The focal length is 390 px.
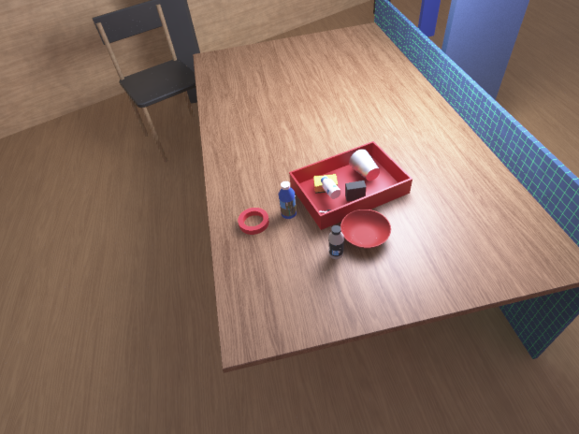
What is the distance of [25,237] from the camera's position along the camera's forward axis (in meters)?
2.350

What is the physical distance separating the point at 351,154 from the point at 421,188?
0.999 feet

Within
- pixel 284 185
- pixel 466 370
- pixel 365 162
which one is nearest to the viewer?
pixel 284 185

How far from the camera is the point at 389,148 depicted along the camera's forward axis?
1.676 metres

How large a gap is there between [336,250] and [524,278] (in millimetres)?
581

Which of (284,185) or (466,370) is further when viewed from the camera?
(466,370)

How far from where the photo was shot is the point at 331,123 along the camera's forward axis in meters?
1.827

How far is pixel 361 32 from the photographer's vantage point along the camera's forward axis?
244.2 cm

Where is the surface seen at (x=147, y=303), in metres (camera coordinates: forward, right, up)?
(1.972, -0.711, -0.432)

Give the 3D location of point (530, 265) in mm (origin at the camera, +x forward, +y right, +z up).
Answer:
(1239, 761, -152)

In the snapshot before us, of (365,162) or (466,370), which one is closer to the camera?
(365,162)

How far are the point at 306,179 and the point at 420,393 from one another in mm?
975

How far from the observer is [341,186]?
1.541 metres

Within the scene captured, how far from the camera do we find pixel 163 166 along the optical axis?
8.824 ft

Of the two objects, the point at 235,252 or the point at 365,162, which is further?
the point at 365,162

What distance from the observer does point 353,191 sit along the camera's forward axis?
56.93 inches

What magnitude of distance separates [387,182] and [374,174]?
0.221 feet

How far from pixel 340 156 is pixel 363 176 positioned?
5.04 inches

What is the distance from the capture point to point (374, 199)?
4.662ft

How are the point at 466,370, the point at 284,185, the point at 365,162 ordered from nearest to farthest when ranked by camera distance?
the point at 284,185, the point at 365,162, the point at 466,370

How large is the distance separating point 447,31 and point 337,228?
57.87 inches

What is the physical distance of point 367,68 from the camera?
2.138 meters

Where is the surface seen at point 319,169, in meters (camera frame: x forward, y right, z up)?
(1.568, 0.119, 0.189)
